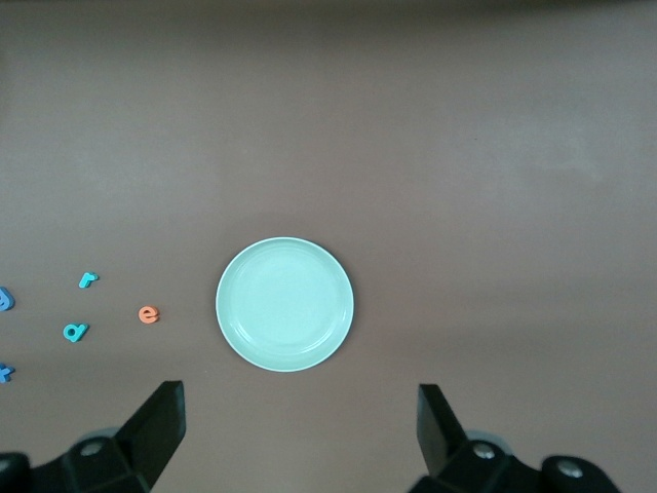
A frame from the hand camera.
Side to side, the width of the green plate is about 19.7 centimeters.
From the lens, the green plate is about 59.3 centimeters away.
